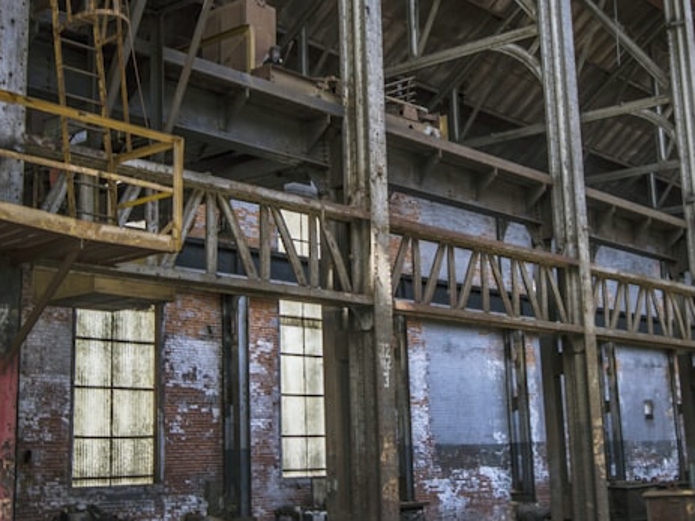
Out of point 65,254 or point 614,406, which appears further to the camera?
point 614,406

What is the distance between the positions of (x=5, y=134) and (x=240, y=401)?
1083 cm

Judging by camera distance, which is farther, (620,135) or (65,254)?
(620,135)

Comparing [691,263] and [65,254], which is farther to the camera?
[691,263]

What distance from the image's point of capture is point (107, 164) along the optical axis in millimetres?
9147

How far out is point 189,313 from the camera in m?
18.5

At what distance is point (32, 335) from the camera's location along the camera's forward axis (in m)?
16.2

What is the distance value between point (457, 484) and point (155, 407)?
8.01 m

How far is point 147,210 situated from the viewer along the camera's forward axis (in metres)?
10.2

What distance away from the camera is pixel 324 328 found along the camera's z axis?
12.7 metres

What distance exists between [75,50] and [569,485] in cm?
894

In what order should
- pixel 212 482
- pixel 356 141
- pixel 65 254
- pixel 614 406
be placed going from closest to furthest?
1. pixel 65 254
2. pixel 356 141
3. pixel 212 482
4. pixel 614 406

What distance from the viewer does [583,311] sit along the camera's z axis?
616 inches

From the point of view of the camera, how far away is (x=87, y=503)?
1641cm

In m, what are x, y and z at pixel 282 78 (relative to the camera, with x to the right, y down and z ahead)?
(-0.84, -2.37, 14.17)

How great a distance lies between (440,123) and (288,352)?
5287mm

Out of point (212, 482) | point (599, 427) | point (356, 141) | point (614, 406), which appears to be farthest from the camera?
point (614, 406)

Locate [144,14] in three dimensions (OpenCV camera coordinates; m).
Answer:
(-2.30, -2.79, 12.30)

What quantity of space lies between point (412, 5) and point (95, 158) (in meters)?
8.57

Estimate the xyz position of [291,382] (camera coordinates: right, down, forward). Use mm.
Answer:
(-1015, 2213, 20281)

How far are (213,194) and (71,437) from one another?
7.51 metres

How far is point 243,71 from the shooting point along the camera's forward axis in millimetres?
14029

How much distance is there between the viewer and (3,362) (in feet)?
28.1
